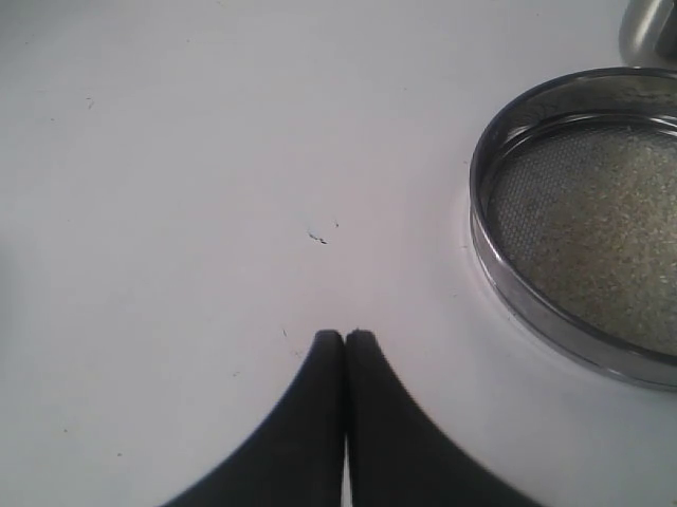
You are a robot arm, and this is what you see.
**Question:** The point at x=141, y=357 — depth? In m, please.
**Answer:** Estimated at 0.307 meters.

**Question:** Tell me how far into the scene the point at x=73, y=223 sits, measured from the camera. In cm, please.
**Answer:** 37.7 centimeters, roughly.

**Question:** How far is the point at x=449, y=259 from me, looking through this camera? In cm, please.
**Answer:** It's about 32.6 centimeters away.

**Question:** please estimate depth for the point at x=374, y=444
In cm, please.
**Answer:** 7.3 centimeters or so.

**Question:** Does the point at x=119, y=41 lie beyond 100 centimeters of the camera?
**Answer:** No.

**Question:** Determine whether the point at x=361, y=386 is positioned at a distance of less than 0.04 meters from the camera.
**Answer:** No.

